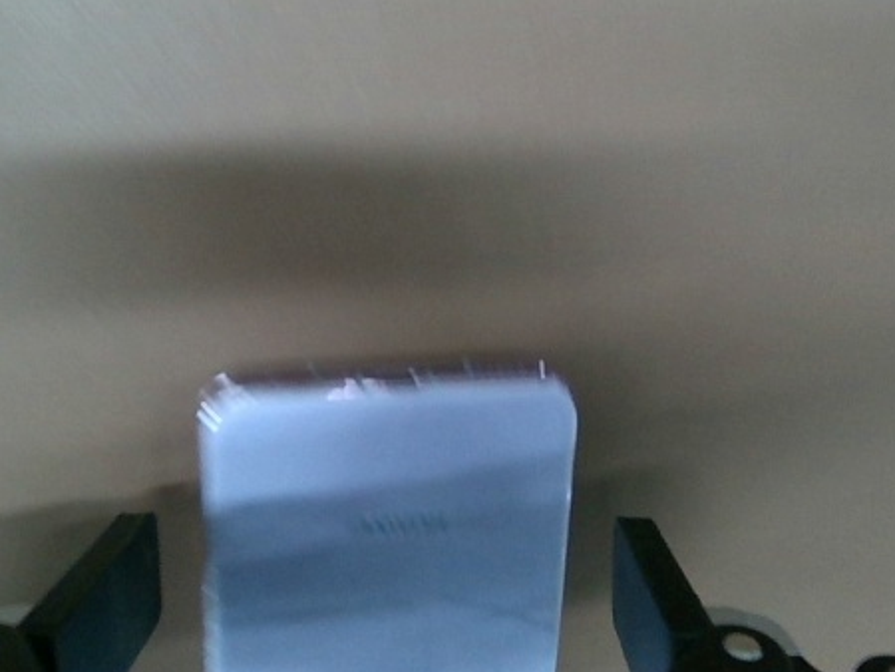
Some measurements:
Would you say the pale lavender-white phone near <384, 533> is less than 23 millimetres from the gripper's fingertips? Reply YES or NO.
YES

